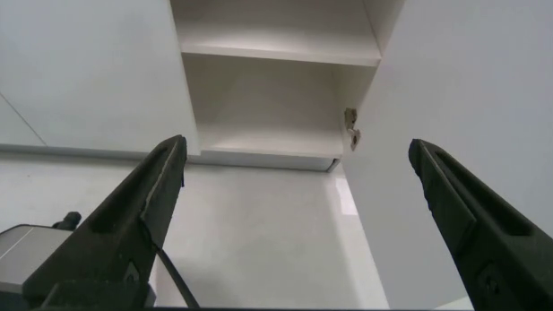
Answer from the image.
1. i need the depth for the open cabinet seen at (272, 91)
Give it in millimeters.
860
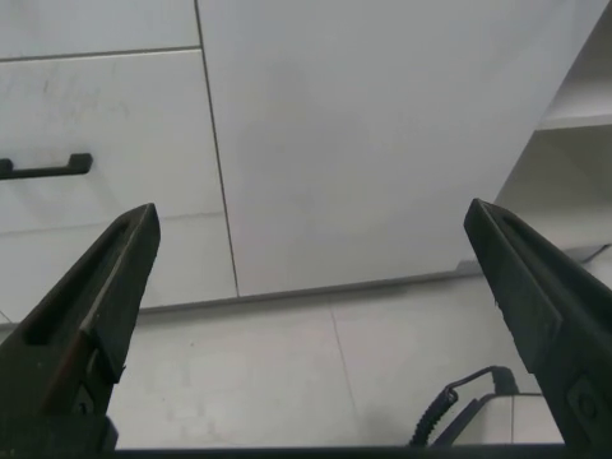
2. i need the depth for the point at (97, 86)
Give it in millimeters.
387
